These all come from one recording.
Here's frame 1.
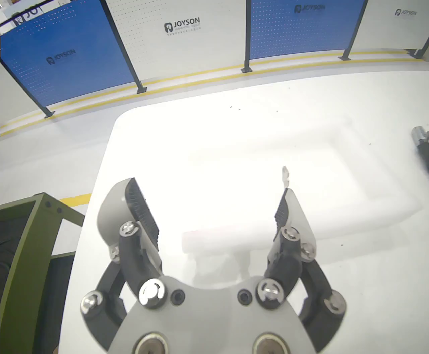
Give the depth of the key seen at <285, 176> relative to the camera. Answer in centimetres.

21.4 centimetres

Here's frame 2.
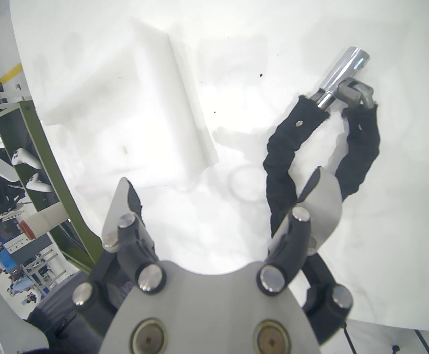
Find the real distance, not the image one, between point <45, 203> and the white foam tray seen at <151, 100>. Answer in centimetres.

83.9 centimetres

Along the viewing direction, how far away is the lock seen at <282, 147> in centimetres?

15.1 centimetres

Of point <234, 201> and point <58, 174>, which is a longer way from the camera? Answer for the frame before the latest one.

Point <58, 174>

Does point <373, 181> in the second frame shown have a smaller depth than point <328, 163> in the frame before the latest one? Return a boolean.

True

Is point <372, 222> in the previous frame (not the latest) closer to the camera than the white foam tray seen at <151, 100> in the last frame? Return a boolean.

False

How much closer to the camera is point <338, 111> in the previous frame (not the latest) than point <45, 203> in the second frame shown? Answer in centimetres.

33.0 centimetres

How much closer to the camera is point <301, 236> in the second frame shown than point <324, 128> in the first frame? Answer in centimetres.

20.3 centimetres

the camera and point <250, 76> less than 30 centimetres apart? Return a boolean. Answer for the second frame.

True

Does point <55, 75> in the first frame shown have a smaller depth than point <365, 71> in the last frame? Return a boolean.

False

